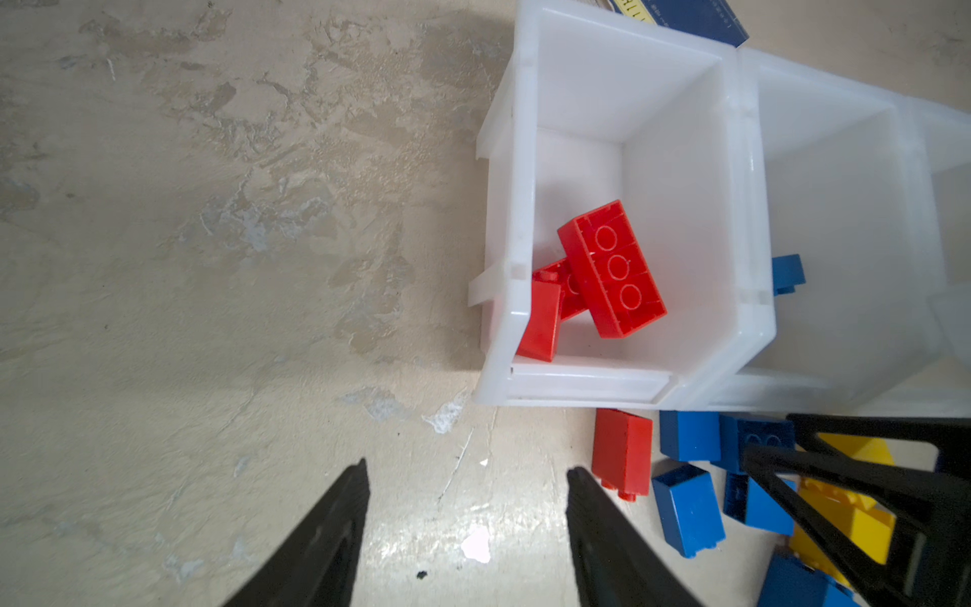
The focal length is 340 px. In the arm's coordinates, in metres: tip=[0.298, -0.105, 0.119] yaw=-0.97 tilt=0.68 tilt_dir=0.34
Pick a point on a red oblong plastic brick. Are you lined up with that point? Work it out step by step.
Red oblong plastic brick: pixel (541, 336)
Going straight down, the gripper lands at: (429, 426)
Offset right in the picture: about 0.054 m
Offset up in the picture: about 0.047 m
Picture right, in the arm's axes = (cos(yaw), sin(yaw)) = (cos(-0.97), sin(-0.97)) = (0.565, -0.825)
Picture up, in the arm's axes = (-sin(yaw), cos(yaw)) = (0.825, 0.565)
Move = offset right * picture right + offset up * picture up = 0.054 * (0.565, -0.825) + 0.047 * (0.825, 0.565) = (0.069, -0.018) m
Goal = tip + move = (0.298, -0.105) + (0.069, -0.018) = (0.367, -0.123) m
Distance to move = sqrt(0.069^2 + (-0.018)^2) = 0.071 m
Lined up (within 0.02 m)? 0.071 >= 0.02, so no
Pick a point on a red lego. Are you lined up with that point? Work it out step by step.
Red lego: pixel (605, 256)
Going straight down, the gripper lands at: (429, 426)
Offset right in the picture: about 0.090 m
Offset up in the picture: about 0.087 m
Picture right, in the arm's axes = (cos(yaw), sin(yaw)) = (cos(-0.97), sin(-0.97)) = (0.565, -0.825)
Picture up, in the arm's axes = (-sin(yaw), cos(yaw)) = (0.825, 0.565)
Move = offset right * picture right + offset up * picture up = 0.090 * (0.565, -0.825) + 0.087 * (0.825, 0.565) = (0.123, -0.025) m
Goal = tip + move = (0.298, -0.105) + (0.123, -0.025) = (0.421, -0.130) m
Distance to move = sqrt(0.123^2 + (-0.025)^2) = 0.126 m
Lined up (within 0.02 m)? 0.126 >= 0.02, so no
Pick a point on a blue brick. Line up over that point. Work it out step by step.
Blue brick: pixel (689, 513)
Going straight down, the gripper lands at: (429, 426)
Offset right in the picture: about 0.159 m
Offset up in the picture: about -0.052 m
Picture right, in the arm's axes = (cos(yaw), sin(yaw)) = (cos(-0.97), sin(-0.97)) = (0.565, -0.825)
Picture up, in the arm's axes = (-sin(yaw), cos(yaw)) = (0.825, 0.565)
Move = offset right * picture right + offset up * picture up = 0.159 * (0.565, -0.825) + (-0.052) * (0.825, 0.565) = (0.047, -0.161) m
Goal = tip + move = (0.298, -0.105) + (0.047, -0.161) = (0.345, -0.266) m
Distance to move = sqrt(0.047^2 + (-0.161)^2) = 0.168 m
Lined up before the move (within 0.02 m)? 0.168 >= 0.02, so no
